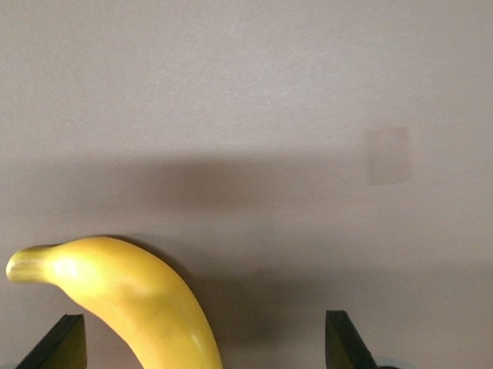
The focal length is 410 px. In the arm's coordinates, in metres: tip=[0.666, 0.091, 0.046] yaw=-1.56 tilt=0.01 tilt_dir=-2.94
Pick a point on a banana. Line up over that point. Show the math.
Banana: pixel (123, 284)
Going straight down, the gripper lands at: (214, 272)
Gap right in the picture ~ -0.042 m
Gap up in the picture ~ 0.005 m (measured in the arm's xy plane; from this camera angle, the point appears below the landing spot)
Picture right, in the arm's axes = (cos(yaw), sin(yaw)) = (cos(-1.56), sin(-1.56)) = (0.011, -1.000)
Picture up, in the arm's axes = (-sin(yaw), cos(yaw)) = (1.000, 0.011)
Move = gap right * picture right + gap up * picture up = -0.042 * (0.011, -1.000) + 0.005 * (1.000, 0.011) = (0.005, 0.042) m
Target = tip + move = (0.666, 0.091) + (0.005, 0.042) = (0.671, 0.133) m
Distance to move = sqrt(0.005**2 + 0.042**2) = 0.042 m
Lined up already (within 0.02 m)? 0.042 >= 0.02, so no
